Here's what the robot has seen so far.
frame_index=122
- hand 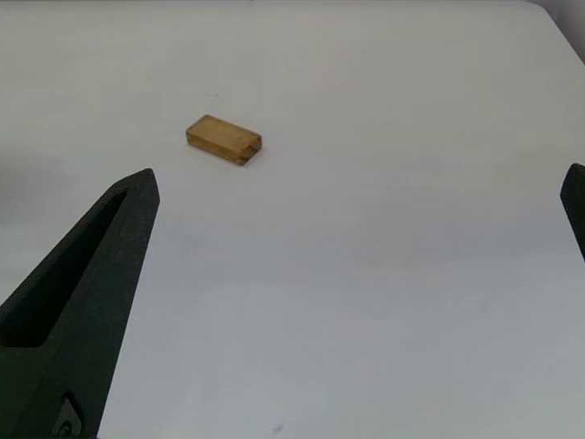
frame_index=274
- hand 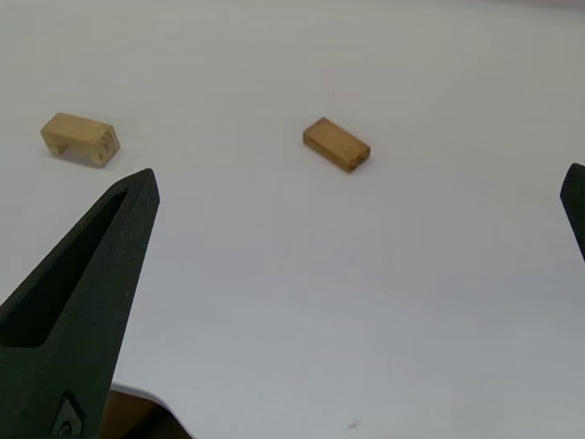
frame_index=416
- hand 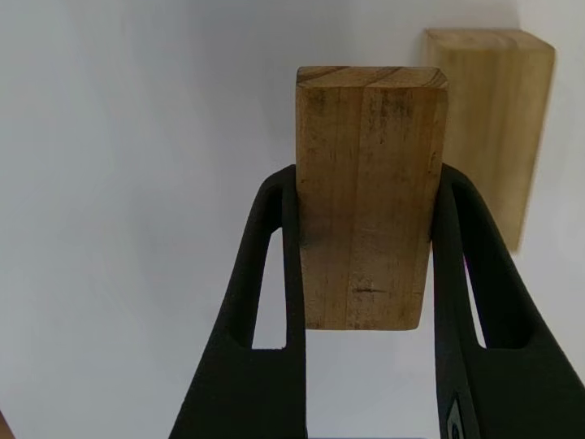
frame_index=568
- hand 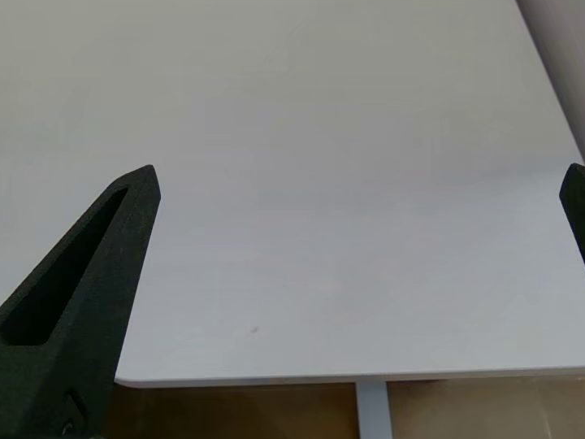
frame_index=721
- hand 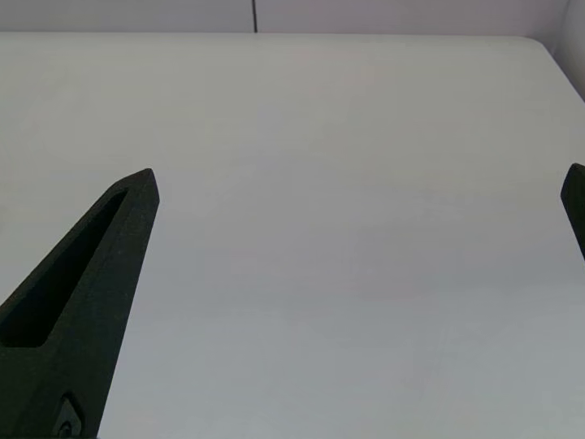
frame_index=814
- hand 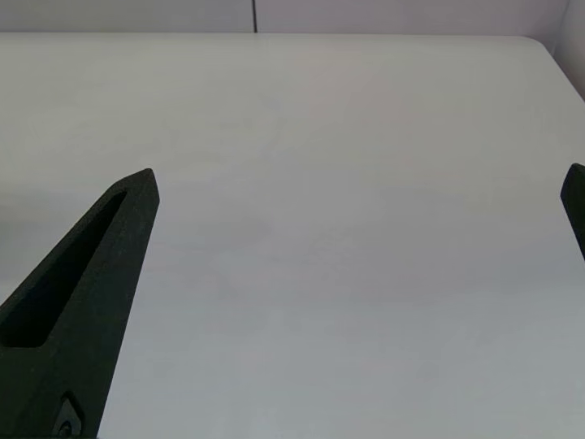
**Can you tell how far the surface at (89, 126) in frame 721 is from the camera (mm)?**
526

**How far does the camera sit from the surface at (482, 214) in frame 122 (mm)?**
384

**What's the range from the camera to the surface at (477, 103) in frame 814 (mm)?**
545

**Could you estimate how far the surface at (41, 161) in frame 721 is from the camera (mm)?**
485

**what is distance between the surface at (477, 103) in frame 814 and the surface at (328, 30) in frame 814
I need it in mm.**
240

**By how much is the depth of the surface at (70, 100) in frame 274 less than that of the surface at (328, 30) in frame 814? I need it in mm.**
129

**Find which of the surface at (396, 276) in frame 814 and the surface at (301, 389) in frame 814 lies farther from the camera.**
surface at (396, 276) in frame 814

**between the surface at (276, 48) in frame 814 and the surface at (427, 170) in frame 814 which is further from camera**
surface at (276, 48) in frame 814

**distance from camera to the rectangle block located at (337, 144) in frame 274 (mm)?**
477

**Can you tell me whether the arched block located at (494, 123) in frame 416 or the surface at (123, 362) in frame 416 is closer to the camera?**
arched block located at (494, 123) in frame 416

